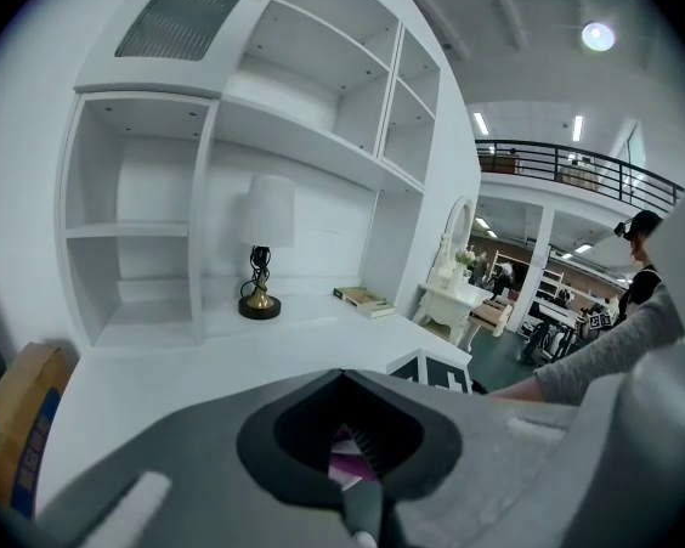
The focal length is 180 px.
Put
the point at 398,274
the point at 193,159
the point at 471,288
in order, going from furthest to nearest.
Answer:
the point at 471,288
the point at 398,274
the point at 193,159

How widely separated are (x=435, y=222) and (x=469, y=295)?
67.2cm

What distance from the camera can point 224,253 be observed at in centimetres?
52.6

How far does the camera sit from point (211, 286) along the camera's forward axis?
1.679 feet

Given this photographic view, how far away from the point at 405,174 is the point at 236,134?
51.7 cm

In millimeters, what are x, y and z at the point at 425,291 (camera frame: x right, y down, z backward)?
(733, 148, -1535)

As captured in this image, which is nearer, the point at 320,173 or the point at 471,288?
the point at 320,173

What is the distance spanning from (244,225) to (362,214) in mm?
556

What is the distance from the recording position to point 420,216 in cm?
68.7

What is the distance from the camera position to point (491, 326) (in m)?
1.085

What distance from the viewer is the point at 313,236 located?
71.3cm

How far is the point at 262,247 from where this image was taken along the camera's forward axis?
18.88 inches

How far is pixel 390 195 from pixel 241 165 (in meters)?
0.600

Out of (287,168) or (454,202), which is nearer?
(287,168)

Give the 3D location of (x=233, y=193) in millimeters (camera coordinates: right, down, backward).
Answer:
(-332, -248, -490)

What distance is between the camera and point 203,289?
49.5cm

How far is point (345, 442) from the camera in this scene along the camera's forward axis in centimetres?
19.0
